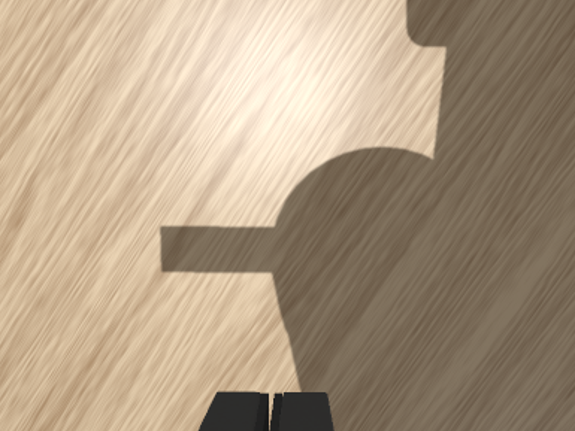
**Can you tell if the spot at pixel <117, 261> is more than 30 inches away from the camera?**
Nope

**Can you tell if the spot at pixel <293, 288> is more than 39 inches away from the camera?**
Nope

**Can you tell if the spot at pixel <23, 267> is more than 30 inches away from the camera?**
Nope

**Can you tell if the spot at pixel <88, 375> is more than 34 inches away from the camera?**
Nope

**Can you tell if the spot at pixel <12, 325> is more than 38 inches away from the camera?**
Nope

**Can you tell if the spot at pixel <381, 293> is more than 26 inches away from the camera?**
Nope

